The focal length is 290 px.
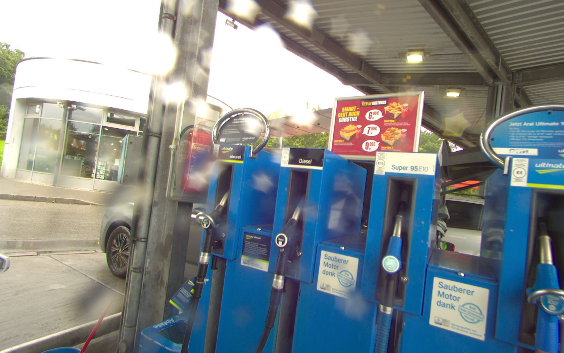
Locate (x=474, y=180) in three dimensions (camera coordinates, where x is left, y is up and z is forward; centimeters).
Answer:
(-143, 3, 217)

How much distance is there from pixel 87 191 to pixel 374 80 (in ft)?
44.9

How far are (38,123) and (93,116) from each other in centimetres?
233

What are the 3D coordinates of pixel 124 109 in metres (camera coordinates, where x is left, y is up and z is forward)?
(7.08, 3.22, 12.94)

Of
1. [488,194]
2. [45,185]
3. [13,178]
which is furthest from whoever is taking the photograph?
[13,178]

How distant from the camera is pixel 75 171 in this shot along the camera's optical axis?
44.0ft

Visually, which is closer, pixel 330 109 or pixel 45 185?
pixel 330 109

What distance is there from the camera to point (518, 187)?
121 centimetres

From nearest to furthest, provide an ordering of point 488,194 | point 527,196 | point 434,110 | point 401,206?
point 527,196
point 434,110
point 488,194
point 401,206

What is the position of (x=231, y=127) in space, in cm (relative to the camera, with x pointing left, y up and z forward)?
(23, 24, 130)

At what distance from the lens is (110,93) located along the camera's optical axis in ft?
41.9

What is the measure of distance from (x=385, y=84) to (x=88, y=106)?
15.1 metres

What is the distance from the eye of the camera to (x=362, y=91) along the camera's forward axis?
3.93 ft

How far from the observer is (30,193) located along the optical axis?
9429 millimetres

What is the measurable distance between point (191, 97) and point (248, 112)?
82 cm

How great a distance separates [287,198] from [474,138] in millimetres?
15459

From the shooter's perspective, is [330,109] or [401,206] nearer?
[330,109]

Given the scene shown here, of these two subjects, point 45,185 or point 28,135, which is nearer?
point 45,185

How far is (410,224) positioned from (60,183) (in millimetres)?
15256

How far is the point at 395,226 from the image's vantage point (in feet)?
7.24

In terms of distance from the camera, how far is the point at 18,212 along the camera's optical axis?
23.5 ft

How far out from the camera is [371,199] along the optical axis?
1738 mm

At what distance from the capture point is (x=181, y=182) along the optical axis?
188 centimetres
